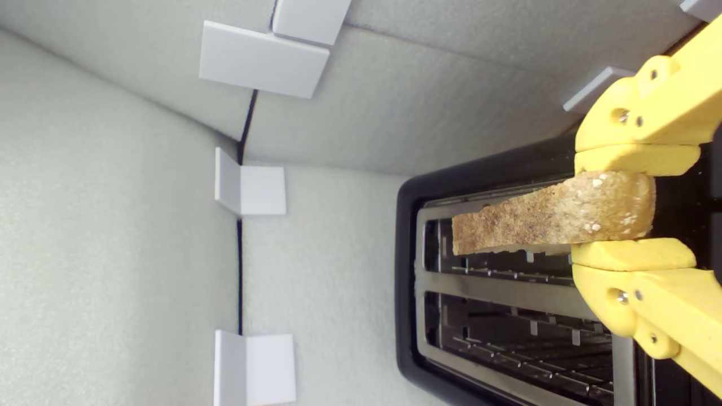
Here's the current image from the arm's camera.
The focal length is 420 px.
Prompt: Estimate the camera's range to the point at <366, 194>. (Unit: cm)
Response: 56.4 centimetres

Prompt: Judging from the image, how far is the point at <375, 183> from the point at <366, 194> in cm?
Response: 2.0 centimetres

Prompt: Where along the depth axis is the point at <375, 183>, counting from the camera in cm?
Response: 56.9 centimetres

